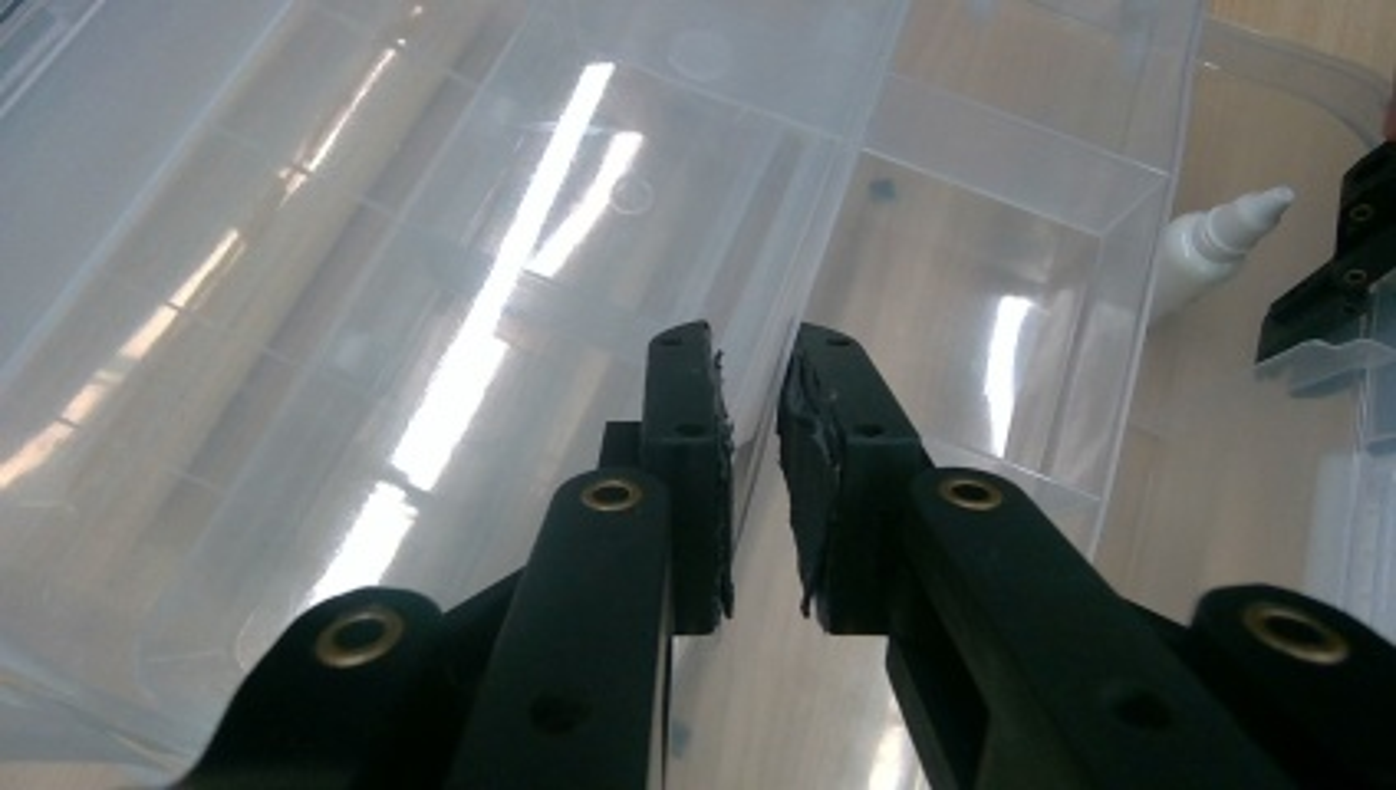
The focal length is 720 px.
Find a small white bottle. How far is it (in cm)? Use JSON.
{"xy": [1209, 238], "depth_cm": 26.0}
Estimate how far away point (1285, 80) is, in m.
0.37
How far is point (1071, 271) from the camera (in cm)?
32.7
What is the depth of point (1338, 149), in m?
0.35
